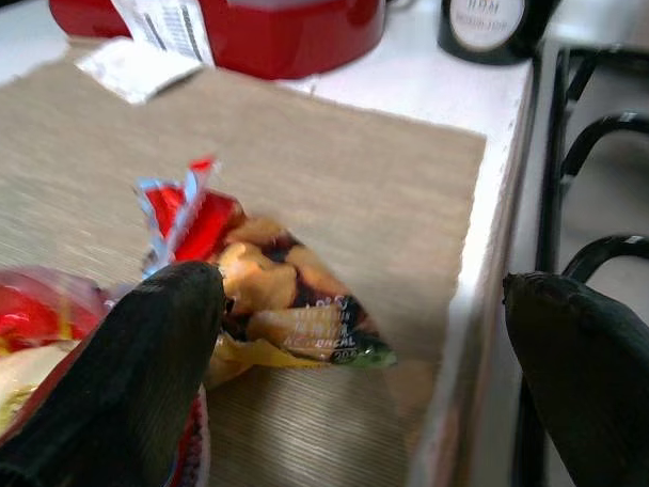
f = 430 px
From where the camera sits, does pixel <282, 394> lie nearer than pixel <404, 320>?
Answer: yep
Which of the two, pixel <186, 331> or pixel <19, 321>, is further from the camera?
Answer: pixel <19, 321>
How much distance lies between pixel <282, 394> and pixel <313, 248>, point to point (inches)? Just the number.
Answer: 2.7
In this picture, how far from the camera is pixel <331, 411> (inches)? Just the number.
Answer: 5.4
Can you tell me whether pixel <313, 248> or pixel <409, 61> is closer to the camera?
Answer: pixel <313, 248>
